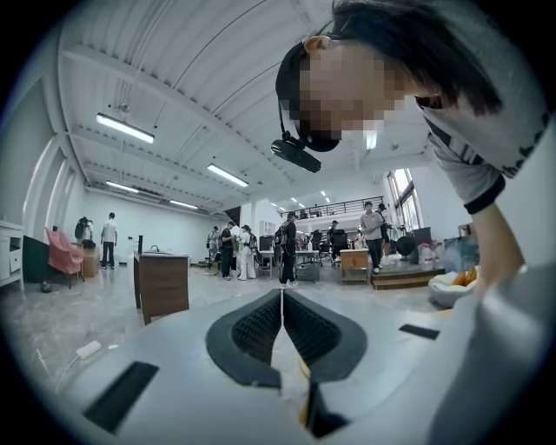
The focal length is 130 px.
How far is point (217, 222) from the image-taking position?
5.879 meters

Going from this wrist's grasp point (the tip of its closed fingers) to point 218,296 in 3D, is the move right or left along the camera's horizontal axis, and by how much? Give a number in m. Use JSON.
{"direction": "left", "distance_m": 1.080}

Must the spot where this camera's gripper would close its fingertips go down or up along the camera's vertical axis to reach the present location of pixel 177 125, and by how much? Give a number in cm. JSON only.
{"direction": "up", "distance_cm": 182.9}

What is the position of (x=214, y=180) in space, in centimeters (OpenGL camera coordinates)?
(-203.2, 133.8, -373.5)

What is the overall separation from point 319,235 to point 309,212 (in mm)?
2770

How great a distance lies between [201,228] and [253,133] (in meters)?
5.256

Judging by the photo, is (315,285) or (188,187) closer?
(315,285)

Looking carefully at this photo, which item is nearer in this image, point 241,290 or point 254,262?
point 241,290

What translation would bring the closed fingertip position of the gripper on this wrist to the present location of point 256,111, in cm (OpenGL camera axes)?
(-36.2, 183.0, -157.9)

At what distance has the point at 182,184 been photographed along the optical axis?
377.2 cm

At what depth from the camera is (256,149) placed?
257.6 centimetres

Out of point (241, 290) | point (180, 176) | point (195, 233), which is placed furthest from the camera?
point (195, 233)

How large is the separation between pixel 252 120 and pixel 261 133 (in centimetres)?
33.1

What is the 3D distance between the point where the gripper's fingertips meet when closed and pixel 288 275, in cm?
293.1

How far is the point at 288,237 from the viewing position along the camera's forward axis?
2.726 meters

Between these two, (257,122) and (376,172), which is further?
(376,172)

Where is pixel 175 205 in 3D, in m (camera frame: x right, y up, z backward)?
(-4.359, 0.737, -4.653)

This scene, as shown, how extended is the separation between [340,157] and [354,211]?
13.942 feet

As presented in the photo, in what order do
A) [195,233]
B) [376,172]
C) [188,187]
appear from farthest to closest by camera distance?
[195,233] > [188,187] > [376,172]

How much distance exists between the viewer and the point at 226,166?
3110mm

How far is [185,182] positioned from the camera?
145.42 inches

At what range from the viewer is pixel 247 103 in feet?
5.045

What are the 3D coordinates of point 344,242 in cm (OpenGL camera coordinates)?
(208.7, -63.9, -387.1)

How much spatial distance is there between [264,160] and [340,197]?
4.898 metres

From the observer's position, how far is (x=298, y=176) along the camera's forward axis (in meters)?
3.731

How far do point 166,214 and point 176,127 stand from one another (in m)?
4.185

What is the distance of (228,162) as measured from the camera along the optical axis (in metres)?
2.980
